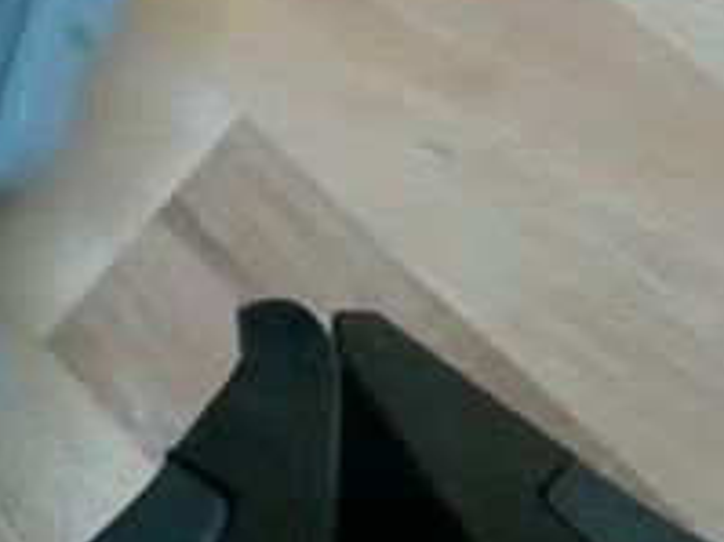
(1) Let me know the depth of the surface at (238,227).
Solution: 0.164 m
(2) Need the closer of the surface at (220,485) and the surface at (172,285) to the camera.
Solution: The surface at (220,485)
(3) How far does the surface at (183,314) lie from the point of view of this shot?
Solution: 0.164 m
(4) Does the surface at (292,409) appear deeper in the image than the surface at (402,318)? (yes/no)
Solution: No
